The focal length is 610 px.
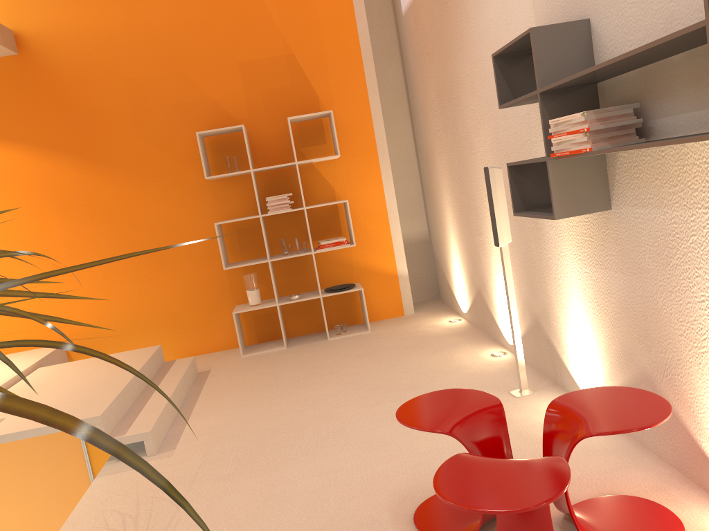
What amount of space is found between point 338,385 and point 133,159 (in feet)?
9.58

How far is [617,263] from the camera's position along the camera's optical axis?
2.64m

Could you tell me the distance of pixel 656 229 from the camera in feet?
7.58

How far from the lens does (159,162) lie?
5.59 meters

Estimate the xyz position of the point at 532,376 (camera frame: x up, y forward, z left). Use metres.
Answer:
(-0.68, 3.78, -1.10)

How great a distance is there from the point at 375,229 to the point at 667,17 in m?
3.96

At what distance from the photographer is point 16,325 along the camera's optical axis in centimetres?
562

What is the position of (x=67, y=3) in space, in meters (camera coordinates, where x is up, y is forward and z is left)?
(2.29, 5.36, 2.50)

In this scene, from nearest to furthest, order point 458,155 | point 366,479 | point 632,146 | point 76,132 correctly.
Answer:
1. point 632,146
2. point 366,479
3. point 458,155
4. point 76,132

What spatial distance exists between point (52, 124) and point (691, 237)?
5.23m

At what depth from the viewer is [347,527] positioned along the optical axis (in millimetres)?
2473

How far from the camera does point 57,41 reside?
5.38 meters

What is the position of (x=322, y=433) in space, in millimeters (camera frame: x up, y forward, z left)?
(-949, 3470, 182)

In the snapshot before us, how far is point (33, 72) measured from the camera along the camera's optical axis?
539 cm

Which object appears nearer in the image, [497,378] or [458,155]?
[497,378]

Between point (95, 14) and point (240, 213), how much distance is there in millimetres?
2129

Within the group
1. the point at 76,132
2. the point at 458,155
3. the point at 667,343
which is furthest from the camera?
the point at 76,132

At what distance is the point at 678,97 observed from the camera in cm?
204

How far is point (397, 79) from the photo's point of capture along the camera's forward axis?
6218mm

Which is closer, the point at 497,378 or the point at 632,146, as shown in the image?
the point at 632,146

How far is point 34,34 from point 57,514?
408cm

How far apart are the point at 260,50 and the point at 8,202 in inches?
104

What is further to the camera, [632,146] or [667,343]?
[667,343]
